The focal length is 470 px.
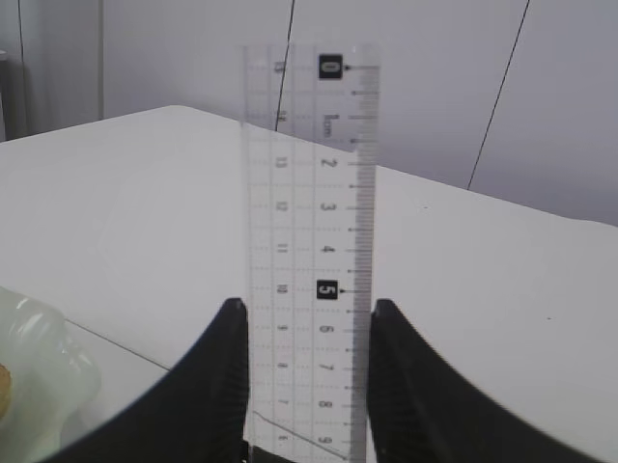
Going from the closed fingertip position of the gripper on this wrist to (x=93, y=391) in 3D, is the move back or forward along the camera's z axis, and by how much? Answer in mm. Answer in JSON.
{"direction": "forward", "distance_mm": 146}

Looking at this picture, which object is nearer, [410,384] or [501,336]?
[410,384]

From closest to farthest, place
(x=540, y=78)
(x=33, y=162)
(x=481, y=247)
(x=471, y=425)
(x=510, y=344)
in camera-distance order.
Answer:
(x=471, y=425), (x=510, y=344), (x=481, y=247), (x=33, y=162), (x=540, y=78)

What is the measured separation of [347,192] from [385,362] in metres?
0.036

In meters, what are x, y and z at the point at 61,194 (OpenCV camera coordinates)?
(-0.301, -0.023, 0.576)

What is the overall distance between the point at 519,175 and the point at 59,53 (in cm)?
106.4

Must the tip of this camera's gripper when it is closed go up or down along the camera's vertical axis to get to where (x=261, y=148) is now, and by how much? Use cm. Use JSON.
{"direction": "up", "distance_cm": 3.9}

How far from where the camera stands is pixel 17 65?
123.2 cm

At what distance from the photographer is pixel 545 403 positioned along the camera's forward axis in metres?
0.368

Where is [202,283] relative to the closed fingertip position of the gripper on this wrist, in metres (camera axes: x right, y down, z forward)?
(-0.102, 0.041, 0.328)

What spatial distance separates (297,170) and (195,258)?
40.6 cm

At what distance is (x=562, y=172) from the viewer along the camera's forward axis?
786 millimetres

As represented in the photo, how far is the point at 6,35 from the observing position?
3.973 feet

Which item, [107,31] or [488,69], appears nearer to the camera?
[488,69]

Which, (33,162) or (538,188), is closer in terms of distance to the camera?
(33,162)

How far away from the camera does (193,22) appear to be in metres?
0.950

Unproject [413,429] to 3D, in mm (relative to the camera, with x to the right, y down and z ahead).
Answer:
(16, 33, 73)

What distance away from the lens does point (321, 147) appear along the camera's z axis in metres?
0.101

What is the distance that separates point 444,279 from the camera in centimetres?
51.8

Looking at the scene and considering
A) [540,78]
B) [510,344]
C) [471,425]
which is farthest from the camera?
[540,78]

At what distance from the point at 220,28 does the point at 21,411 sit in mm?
808

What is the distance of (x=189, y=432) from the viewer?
66 millimetres

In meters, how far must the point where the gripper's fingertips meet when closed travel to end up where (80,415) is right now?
0.253

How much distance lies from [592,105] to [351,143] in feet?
2.557

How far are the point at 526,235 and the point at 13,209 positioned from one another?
2.087 feet

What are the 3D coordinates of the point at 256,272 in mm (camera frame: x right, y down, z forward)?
(-12, 13, 106)

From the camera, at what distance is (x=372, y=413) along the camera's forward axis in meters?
0.107
